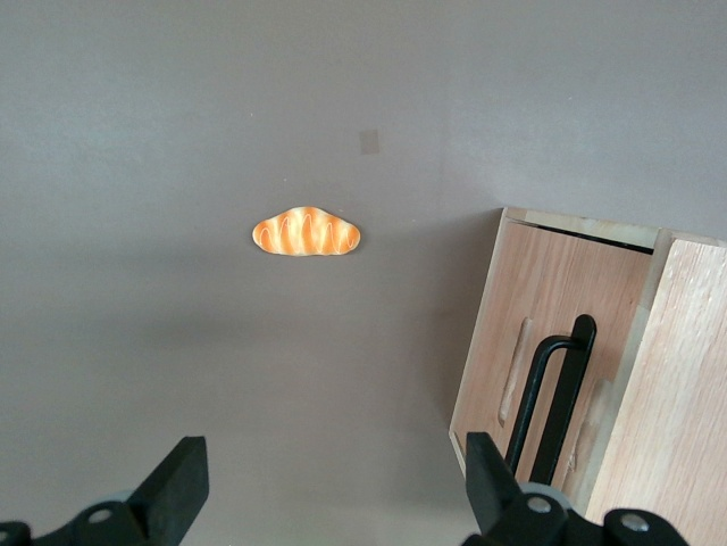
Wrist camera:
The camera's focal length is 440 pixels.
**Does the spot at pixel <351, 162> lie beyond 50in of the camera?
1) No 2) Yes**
1

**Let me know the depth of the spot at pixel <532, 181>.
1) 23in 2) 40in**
1

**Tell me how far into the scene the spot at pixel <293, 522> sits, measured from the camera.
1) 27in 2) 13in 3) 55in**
1

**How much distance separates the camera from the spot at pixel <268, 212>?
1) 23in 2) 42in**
1

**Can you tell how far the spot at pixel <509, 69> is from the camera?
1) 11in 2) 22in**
2

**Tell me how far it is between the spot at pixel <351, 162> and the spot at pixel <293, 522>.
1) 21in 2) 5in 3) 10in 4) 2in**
1

